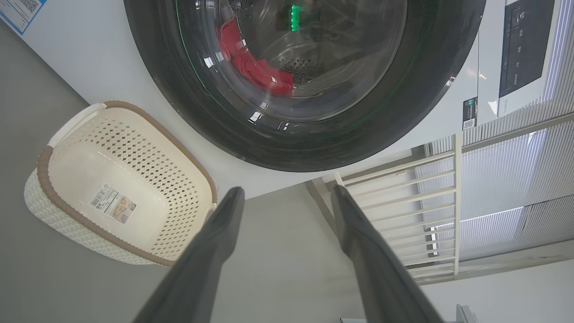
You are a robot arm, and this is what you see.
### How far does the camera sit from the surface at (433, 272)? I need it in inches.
101 inches

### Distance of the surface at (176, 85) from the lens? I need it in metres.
0.35 metres

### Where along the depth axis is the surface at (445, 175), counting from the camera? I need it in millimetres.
1550 millimetres

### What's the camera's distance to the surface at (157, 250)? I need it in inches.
18 inches

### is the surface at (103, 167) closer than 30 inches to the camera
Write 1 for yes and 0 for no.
1

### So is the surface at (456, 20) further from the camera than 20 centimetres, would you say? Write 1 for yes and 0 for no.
1

